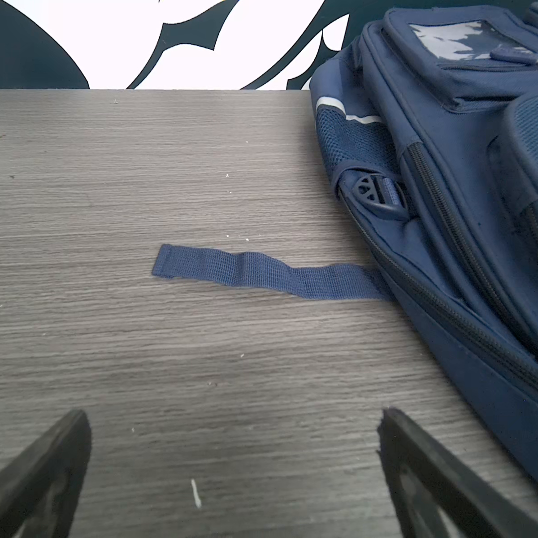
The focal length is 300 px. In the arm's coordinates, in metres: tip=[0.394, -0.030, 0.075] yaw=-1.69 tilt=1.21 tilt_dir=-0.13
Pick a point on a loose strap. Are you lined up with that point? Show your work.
Loose strap: pixel (261, 274)
Spot straight below the gripper: (223, 467)
Gap right in the picture: about 0.024 m
Gap up in the picture: about 0.101 m
Picture right, in the arm's axes = (cos(yaw), sin(yaw)) = (cos(-1.69), sin(-1.69)) = (-0.119, -0.993)
Picture up, in the arm's axes = (-sin(yaw), cos(yaw)) = (0.993, -0.119)
Move = gap right * picture right + gap up * picture up = 0.024 * (-0.119, -0.993) + 0.101 * (0.993, -0.119) = (0.097, -0.036) m
Target = tip + move = (0.394, -0.030) + (0.097, -0.036) = (0.491, -0.066) m
Length of the move = sqrt(0.097^2 + (-0.036)^2) = 0.103 m
Lined up (within 0.02 m)? 0.103 >= 0.02, so no
